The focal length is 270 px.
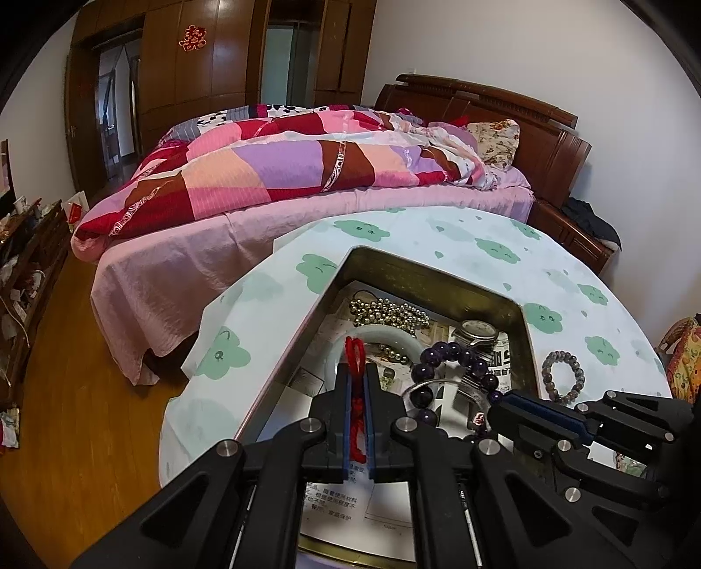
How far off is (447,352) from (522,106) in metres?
1.912

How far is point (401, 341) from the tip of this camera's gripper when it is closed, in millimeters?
59

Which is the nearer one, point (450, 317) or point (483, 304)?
point (483, 304)

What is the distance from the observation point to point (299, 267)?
0.240m

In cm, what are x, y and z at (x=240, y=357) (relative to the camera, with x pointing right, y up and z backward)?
(-7.6, -3.7, -16.7)

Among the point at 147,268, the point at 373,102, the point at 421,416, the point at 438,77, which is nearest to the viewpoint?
the point at 421,416

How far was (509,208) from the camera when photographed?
1.099 meters

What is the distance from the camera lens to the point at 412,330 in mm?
200

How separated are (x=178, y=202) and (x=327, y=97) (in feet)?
9.552

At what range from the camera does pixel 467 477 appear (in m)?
0.061

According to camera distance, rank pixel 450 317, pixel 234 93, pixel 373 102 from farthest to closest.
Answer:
pixel 373 102 > pixel 234 93 > pixel 450 317

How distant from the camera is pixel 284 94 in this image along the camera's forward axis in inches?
111.44

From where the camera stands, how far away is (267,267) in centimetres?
24.0

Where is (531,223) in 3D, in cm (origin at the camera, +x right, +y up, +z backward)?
(100.0, 43.9, -123.4)

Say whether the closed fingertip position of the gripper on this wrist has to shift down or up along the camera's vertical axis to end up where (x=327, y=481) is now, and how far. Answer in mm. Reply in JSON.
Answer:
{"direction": "down", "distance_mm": 17}

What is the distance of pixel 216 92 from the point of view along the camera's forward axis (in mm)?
1902

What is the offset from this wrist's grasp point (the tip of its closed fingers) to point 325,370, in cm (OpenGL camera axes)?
(-1.8, -0.9, -3.5)

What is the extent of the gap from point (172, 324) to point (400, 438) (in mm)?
753

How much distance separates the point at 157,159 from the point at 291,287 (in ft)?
3.591

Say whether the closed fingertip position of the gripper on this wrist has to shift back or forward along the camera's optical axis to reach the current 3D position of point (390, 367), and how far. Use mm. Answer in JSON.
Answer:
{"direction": "forward", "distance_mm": 51}

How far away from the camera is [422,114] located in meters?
1.771

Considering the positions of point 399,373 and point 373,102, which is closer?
point 399,373

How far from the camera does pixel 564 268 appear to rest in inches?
12.77

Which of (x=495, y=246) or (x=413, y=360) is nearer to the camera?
(x=413, y=360)

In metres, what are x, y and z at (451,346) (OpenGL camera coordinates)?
(0.066, -0.030, -0.172)

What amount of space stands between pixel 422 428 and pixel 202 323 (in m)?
0.255

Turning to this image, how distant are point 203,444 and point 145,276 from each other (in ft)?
1.943
